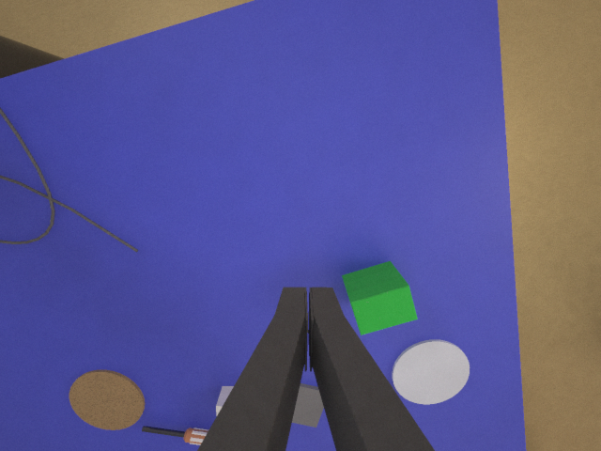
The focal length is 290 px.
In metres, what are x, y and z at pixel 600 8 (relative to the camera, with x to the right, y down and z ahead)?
(1.076, -0.776, 1.037)

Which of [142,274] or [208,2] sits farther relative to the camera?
[208,2]

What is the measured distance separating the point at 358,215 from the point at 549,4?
1.333 m

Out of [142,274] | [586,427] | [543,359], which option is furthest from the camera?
[586,427]

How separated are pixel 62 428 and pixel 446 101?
65.9 centimetres

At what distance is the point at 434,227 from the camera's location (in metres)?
0.335

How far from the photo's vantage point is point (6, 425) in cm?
41.4

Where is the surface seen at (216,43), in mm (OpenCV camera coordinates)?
(-83, -178, 284)

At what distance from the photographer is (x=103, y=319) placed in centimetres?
36.8

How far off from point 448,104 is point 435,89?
21mm

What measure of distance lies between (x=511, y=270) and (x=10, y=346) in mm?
643

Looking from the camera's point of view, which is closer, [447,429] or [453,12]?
[453,12]

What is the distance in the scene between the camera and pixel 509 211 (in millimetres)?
330

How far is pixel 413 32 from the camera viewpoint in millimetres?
282

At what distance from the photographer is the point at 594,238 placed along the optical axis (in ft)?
4.174

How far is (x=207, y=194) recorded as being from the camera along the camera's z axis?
1.064 feet

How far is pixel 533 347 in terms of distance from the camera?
142.5 centimetres

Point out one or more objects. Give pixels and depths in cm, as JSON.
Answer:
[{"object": "coaster", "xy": [430, 371], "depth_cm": 38.5}, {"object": "block", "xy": [379, 298], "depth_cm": 28.9}, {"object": "tile", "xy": [308, 406], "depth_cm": 39.9}, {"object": "screwdriver", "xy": [188, 434], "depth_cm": 40.2}]
